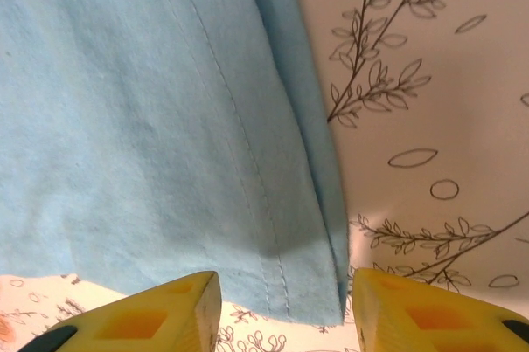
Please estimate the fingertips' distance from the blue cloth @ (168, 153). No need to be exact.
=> About 5cm
